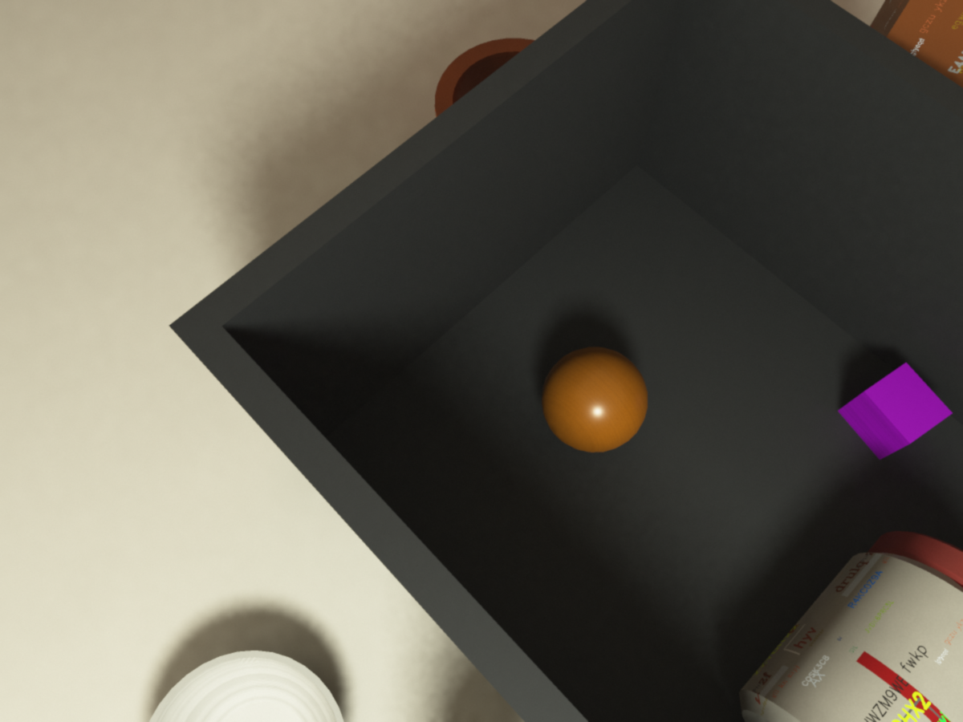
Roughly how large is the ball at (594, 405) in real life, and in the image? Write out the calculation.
Real span ~ 5.4 cm
Edge pixels: (594, 347), (594, 452)
Span in pixels = 452 - 347 = 105 px
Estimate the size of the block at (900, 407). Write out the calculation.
Real span ~ 4.3 cm
Edge pixels: (860, 436), (928, 387)
Span in pixels = sqrt((928 - 860)**2 + (436 - 387)**2) = 84 px
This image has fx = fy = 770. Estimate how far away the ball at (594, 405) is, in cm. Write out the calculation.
Depth = focal length * real span / span in pixels = 770 * 5.4 / 105 = 39.6 cm
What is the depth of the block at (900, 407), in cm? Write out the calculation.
Depth = focal length * real span / span in pixels = 770 * 4.3 / 84 = 39.4 cm
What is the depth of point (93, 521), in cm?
42.8
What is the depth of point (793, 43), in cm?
35.2
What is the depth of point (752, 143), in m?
0.414
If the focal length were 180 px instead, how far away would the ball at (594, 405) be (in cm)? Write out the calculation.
Depth = focal length * real span / span in pixels = 180 * 5.4 / 105 = 9.3 cm
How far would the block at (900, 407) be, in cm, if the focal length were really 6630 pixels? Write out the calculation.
Depth = focal length * real span / span in pixels = 6630 * 4.3 / 84 = 339.4 cm
